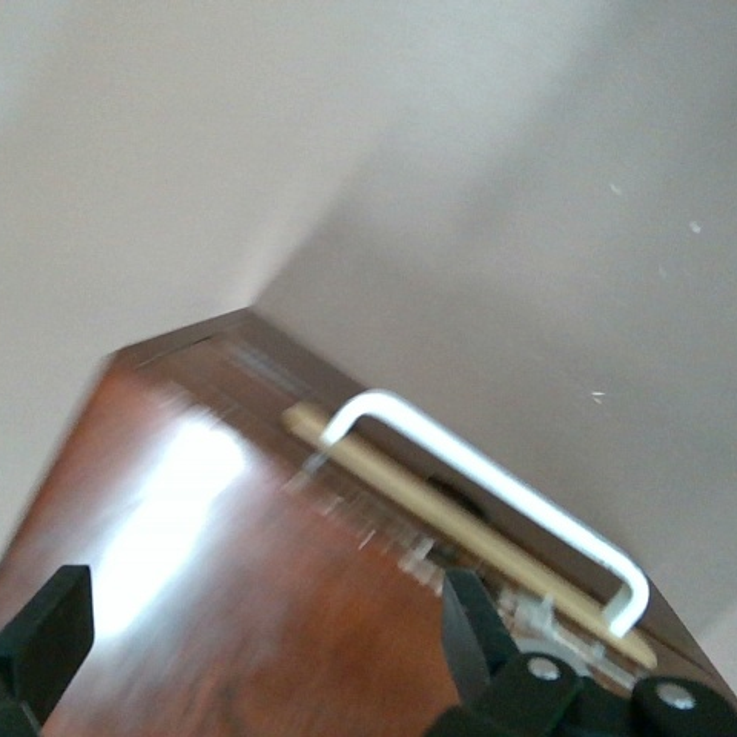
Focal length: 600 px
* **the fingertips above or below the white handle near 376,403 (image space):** below
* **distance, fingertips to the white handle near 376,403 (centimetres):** 13
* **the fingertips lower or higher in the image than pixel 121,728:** higher
